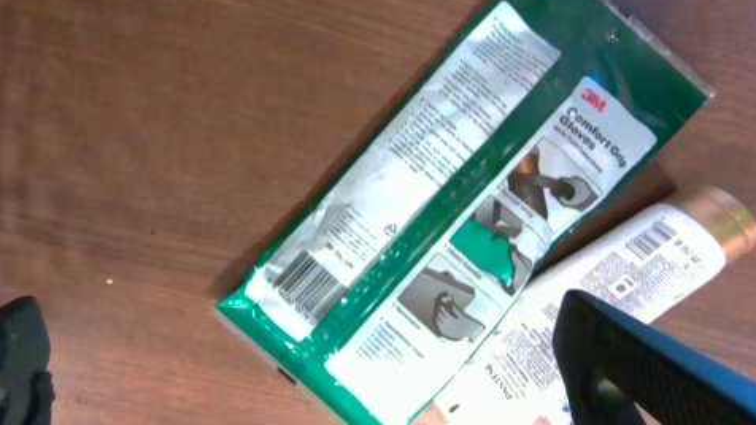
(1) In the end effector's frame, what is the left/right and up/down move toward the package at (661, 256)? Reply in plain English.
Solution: It's 8.3 inches right and 4.8 inches down in the gripper's frame.
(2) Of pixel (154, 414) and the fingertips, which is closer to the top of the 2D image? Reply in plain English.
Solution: The fingertips are closer to the top edge than pixel (154, 414).
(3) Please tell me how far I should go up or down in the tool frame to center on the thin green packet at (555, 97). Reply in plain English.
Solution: Move the gripper 1.7 inches down.
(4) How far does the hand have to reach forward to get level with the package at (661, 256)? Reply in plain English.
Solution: That'd be 6.7 inches.
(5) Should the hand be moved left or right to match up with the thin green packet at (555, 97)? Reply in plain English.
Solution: Right.
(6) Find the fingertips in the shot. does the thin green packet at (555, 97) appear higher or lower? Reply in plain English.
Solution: In the shot, the thin green packet at (555, 97) appears higher than the fingertips.
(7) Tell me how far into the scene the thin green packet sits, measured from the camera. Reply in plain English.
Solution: Somewhere near 12.5 inches.
